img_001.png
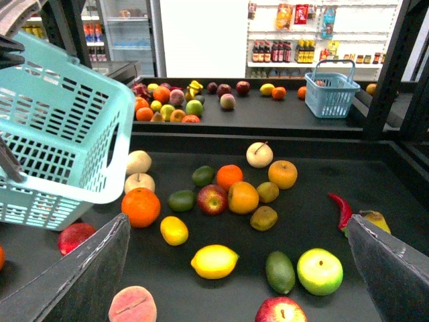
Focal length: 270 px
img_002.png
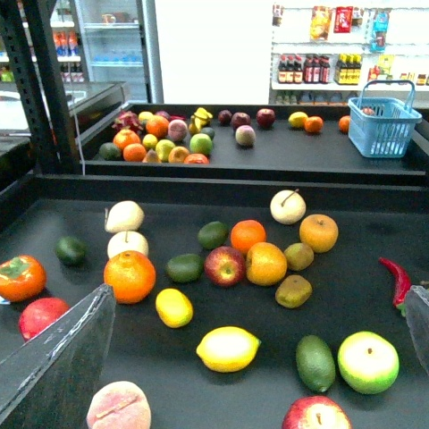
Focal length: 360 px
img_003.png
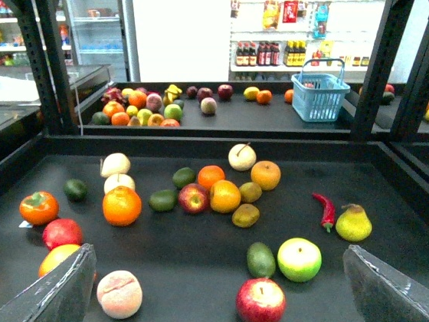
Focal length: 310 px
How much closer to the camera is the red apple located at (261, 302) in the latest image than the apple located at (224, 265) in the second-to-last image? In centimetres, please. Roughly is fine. 21
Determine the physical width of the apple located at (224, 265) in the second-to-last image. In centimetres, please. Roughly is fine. 8
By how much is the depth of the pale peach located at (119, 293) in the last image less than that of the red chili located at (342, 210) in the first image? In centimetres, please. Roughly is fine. 22
